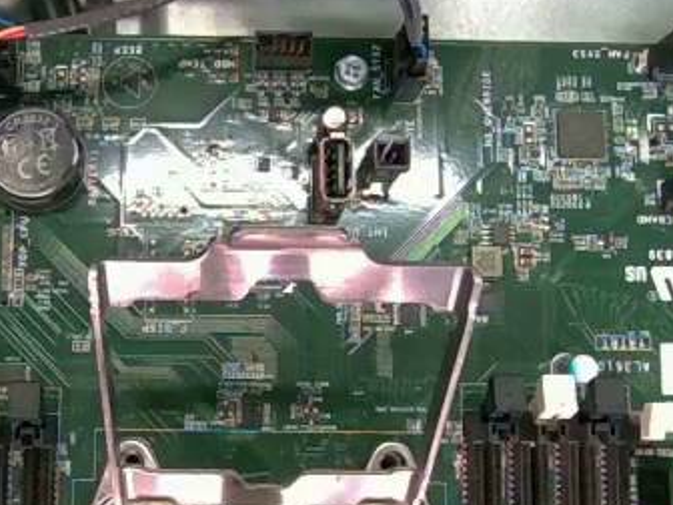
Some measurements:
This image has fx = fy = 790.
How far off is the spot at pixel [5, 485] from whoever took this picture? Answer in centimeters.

15 centimeters

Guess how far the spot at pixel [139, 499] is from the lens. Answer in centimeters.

15 centimeters

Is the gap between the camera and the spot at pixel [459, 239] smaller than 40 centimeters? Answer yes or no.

yes

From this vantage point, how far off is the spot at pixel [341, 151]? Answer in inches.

7 inches

